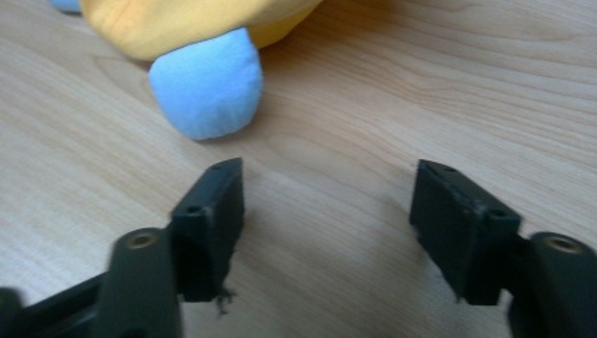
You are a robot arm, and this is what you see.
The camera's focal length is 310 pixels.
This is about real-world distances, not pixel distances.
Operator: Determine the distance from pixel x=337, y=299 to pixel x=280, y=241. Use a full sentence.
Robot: A string stretched from pixel x=337, y=299 to pixel x=280, y=241 would measure 1.0 inches.
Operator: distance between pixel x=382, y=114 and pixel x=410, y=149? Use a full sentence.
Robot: The straight-line distance between pixel x=382, y=114 and pixel x=410, y=149 is 0.8 inches.
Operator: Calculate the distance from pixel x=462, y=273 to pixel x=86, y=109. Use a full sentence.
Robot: As the crow flies, pixel x=462, y=273 to pixel x=86, y=109 is 6.0 inches.
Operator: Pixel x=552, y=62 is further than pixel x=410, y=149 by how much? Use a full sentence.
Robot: The additional distance from the camera to pixel x=552, y=62, beyond pixel x=410, y=149, is 1.0 inches.
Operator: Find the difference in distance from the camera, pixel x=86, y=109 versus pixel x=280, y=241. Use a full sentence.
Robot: Depth-wise, pixel x=86, y=109 exceeds pixel x=280, y=241 by 1.1 inches.
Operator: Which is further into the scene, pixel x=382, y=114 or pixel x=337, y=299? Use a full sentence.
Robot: Between pixel x=382, y=114 and pixel x=337, y=299, the object deeper in the scene is pixel x=382, y=114.
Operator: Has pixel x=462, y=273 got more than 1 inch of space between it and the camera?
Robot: yes
